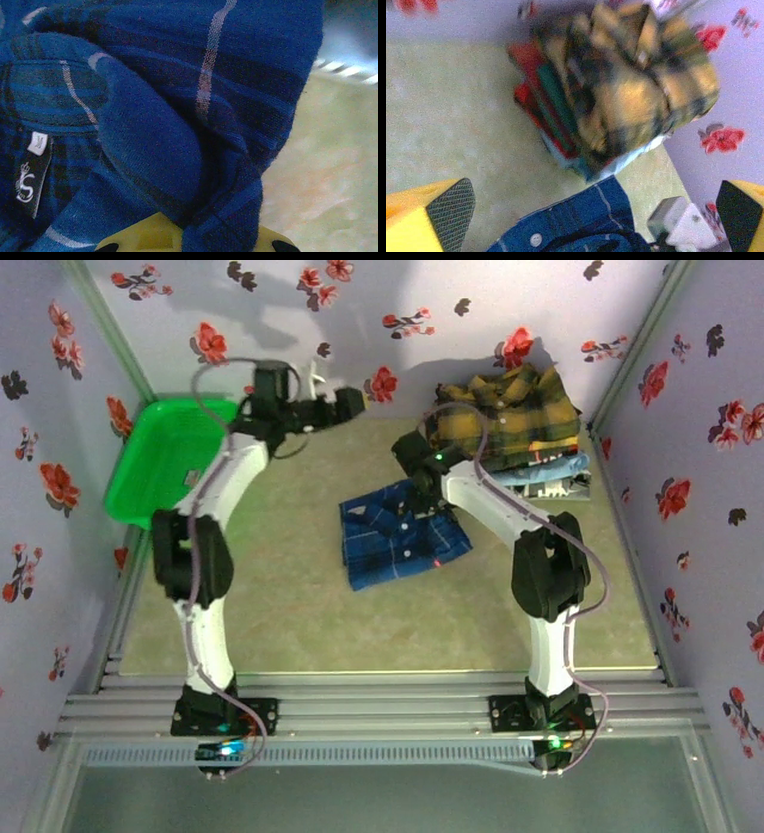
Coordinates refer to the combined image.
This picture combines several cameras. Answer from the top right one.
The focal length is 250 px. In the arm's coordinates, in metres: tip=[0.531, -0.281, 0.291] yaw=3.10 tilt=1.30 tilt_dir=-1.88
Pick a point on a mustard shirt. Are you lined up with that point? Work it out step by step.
Mustard shirt: pixel (634, 88)
Going straight down, the gripper lands at: (404, 250)
Offset right in the image: about 0.150 m
Offset up in the image: about 0.187 m
Image right, in the arm's axes = (cos(yaw), sin(yaw)) = (cos(3.10), sin(3.10)) = (-0.999, 0.042)
Image up, in the arm's axes = (-sin(yaw), cos(yaw)) = (-0.042, -0.999)
Move = offset right * image right + offset up * image up = 0.150 * (-0.999, 0.042) + 0.187 * (-0.042, -0.999) = (-0.158, -0.181) m
New position = tip + move = (0.531, -0.281) + (-0.158, -0.181) = (0.373, -0.462) m
Distance to move = sqrt((-0.158)^2 + (-0.181)^2) = 0.240 m
Lined up (within 0.02 m)? 0.240 >= 0.02, so no
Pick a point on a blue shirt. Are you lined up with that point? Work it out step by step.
Blue shirt: pixel (579, 219)
Going straight down, the gripper lands at: (404, 250)
Offset right in the image: about 0.131 m
Offset up in the image: about 0.032 m
Image right, in the arm's axes = (cos(yaw), sin(yaw)) = (cos(3.10), sin(3.10)) = (-0.999, 0.042)
Image up, in the arm's axes = (-sin(yaw), cos(yaw)) = (-0.042, -0.999)
Move = offset right * image right + offset up * image up = 0.131 * (-0.999, 0.042) + 0.032 * (-0.042, -0.999) = (-0.132, -0.026) m
New position = tip + move = (0.531, -0.281) + (-0.132, -0.026) = (0.399, -0.307) m
Distance to move = sqrt((-0.132)^2 + (-0.026)^2) = 0.135 m
Lined up (within 0.02 m)? 0.135 >= 0.02, so no
